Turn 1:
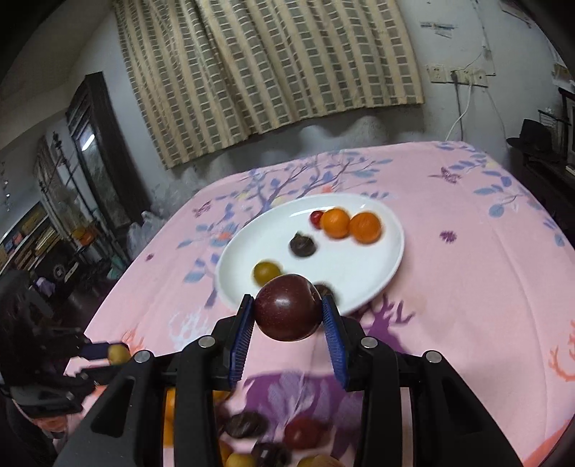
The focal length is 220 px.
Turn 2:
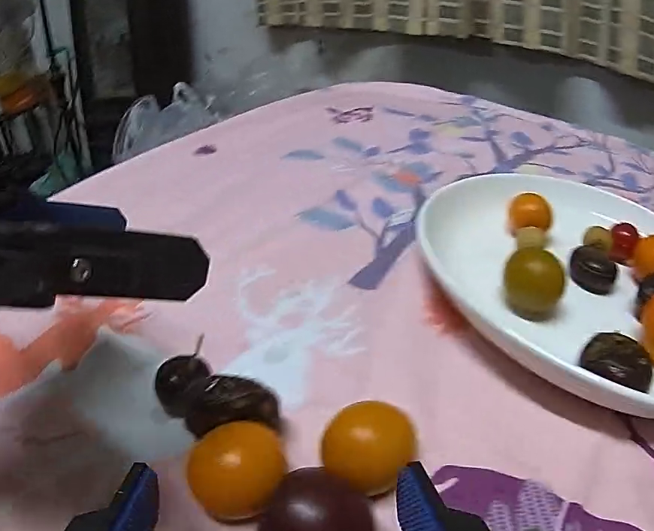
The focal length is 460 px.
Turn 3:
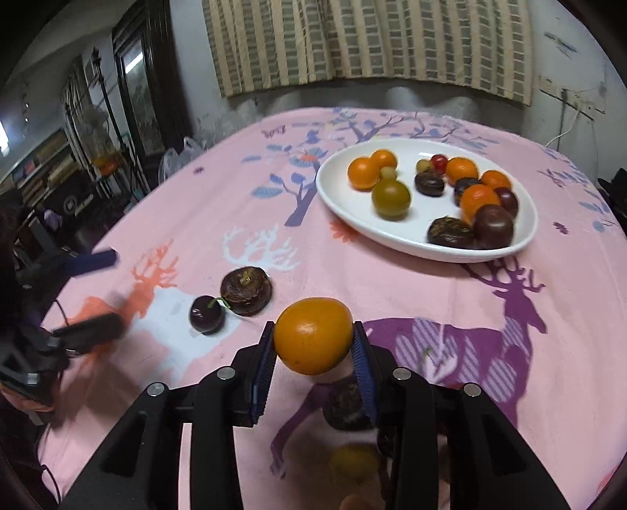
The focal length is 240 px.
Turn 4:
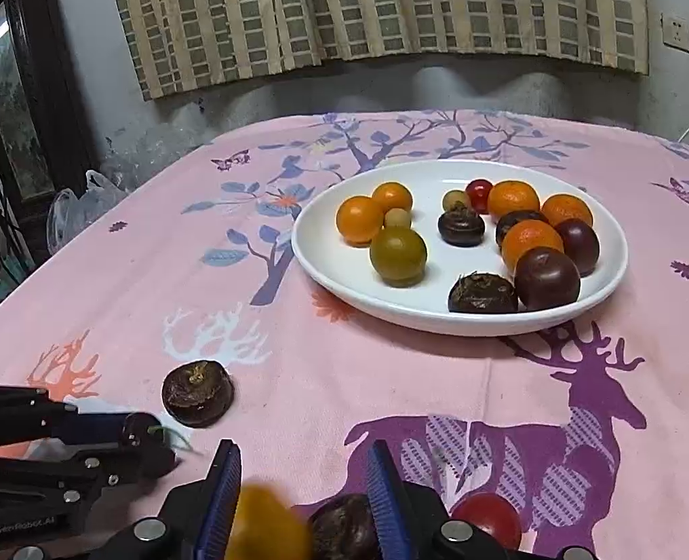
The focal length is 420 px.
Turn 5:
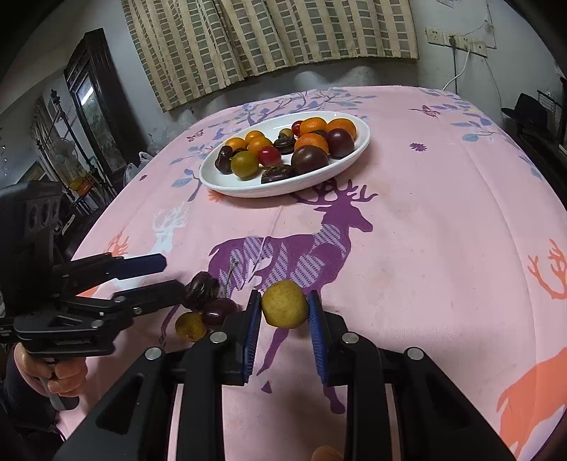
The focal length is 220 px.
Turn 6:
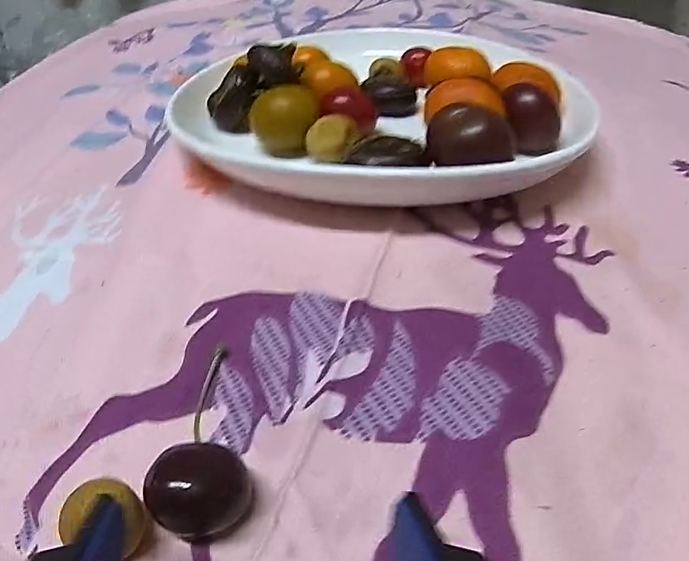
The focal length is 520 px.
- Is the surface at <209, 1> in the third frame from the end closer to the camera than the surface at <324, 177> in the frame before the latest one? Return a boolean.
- false
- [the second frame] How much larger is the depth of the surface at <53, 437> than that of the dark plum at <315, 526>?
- 2.4 inches
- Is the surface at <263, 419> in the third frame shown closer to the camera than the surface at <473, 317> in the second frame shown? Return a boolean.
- true
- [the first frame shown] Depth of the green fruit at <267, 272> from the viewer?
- 10.2 inches
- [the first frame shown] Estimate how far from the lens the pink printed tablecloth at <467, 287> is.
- 7.1 inches
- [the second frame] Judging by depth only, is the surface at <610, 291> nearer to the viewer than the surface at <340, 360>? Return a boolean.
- false
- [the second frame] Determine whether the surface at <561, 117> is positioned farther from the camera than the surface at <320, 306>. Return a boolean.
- true
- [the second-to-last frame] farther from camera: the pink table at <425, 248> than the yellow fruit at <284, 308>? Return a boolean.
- true
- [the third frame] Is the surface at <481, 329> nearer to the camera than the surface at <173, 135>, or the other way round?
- the surface at <481, 329>
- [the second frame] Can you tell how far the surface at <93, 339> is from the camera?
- 9.8 inches
